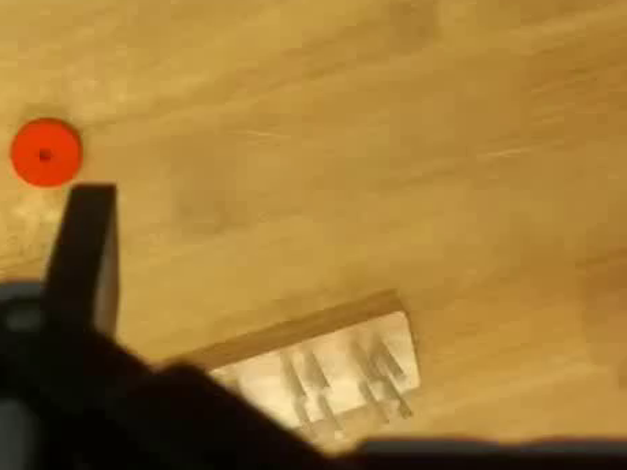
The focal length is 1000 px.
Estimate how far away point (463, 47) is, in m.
0.555
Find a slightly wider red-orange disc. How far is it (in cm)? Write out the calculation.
Pixel: (44, 148)
Edges: (11, 153), (81, 153)
Size in the image = 81 − 11 = 70 px
True size ≈ 3.6 cm
Depth = focal length × true size ÷ size in the image = 1000 × 3.6 ÷ 70 = 51.4 cm
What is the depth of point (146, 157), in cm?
54.3
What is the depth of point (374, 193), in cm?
57.0
